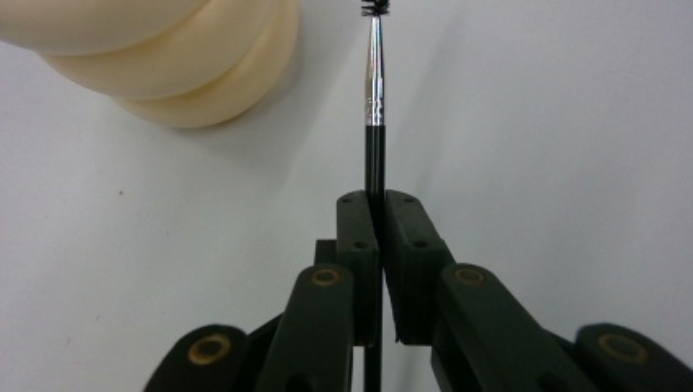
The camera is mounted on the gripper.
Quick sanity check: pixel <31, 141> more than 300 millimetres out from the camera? no
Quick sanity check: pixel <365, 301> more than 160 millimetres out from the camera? no
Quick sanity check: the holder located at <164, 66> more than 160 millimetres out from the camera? no
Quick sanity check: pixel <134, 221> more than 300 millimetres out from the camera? no
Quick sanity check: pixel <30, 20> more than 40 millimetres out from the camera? yes
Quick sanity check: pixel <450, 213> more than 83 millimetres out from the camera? yes
